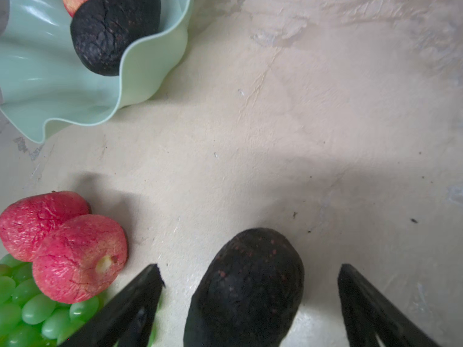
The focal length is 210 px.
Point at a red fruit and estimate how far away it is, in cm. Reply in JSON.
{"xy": [80, 260], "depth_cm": 14.0}
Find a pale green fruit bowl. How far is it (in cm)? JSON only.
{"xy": [54, 94], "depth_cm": 20.0}
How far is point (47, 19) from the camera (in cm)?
21.4
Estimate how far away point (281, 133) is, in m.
0.153
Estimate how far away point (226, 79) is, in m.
0.177
